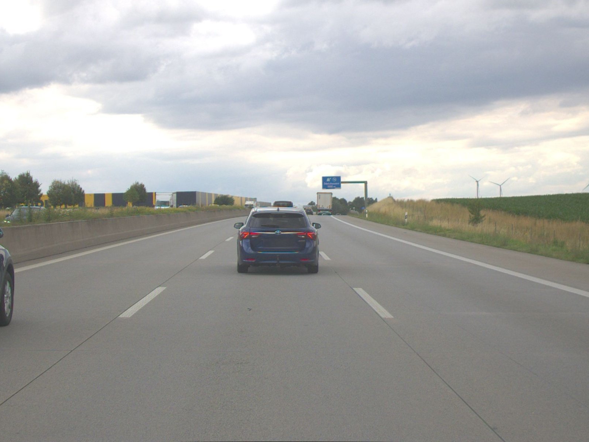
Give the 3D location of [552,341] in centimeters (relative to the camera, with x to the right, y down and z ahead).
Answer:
(290, 134, 1424)

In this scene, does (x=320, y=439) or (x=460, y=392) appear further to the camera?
(x=460, y=392)

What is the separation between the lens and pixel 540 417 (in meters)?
9.15

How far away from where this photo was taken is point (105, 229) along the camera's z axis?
45.1 metres

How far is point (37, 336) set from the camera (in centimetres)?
1420

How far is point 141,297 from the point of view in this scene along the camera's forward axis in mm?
20036

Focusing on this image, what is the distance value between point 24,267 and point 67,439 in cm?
2050

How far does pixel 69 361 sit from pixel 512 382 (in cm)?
420

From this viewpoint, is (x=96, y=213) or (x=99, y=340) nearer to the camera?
(x=99, y=340)

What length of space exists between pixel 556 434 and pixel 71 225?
31.2 m

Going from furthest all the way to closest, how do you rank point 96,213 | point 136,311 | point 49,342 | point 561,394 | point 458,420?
point 96,213
point 136,311
point 49,342
point 561,394
point 458,420

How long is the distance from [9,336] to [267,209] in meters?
11.9

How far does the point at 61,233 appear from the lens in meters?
36.7

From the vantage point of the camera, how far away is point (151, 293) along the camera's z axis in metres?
20.9

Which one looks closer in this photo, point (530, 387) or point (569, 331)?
point (530, 387)

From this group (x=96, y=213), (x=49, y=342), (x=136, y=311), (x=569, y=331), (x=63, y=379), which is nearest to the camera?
(x=63, y=379)

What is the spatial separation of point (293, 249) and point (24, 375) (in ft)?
46.3

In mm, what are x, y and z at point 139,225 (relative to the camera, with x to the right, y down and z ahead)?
(-6833, 217, 55566)

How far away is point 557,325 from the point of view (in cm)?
1606

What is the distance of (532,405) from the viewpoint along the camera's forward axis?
9678 mm

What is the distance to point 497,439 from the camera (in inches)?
323

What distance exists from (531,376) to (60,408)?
172 inches

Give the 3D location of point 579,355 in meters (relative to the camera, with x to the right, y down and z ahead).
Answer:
(2.92, 1.36, 12.93)
